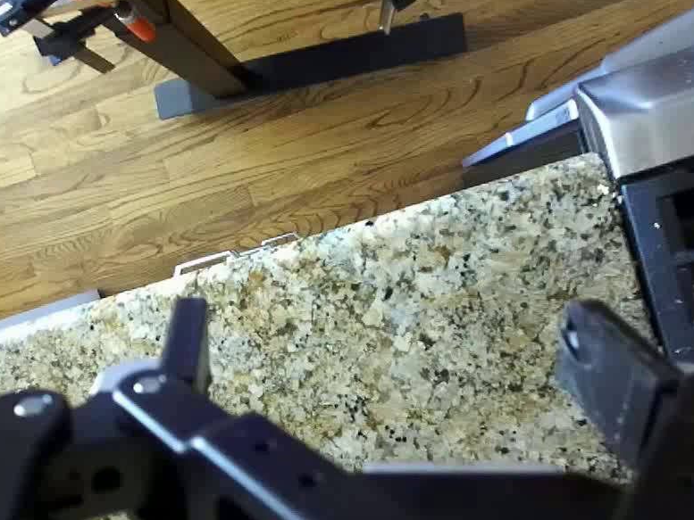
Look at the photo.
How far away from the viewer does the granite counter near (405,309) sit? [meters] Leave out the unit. 0.602
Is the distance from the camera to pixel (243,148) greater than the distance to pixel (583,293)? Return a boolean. true
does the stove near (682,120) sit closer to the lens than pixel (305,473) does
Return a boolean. false
